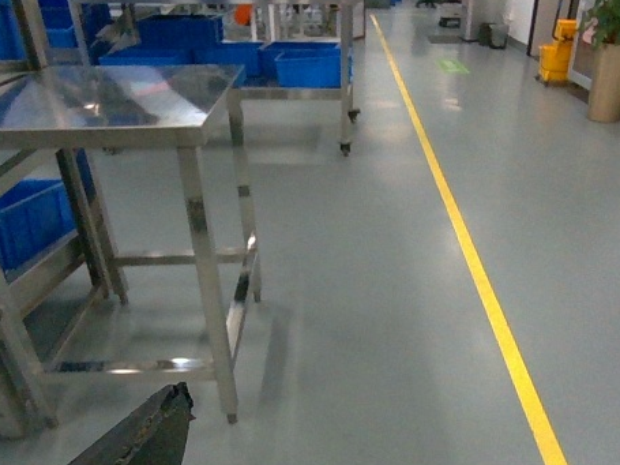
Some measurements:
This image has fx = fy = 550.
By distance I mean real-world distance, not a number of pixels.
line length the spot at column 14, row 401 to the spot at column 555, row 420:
1.36m
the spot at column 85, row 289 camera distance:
2.03m
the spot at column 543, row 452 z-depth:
1.26m
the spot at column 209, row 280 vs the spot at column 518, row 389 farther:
The spot at column 518, row 389
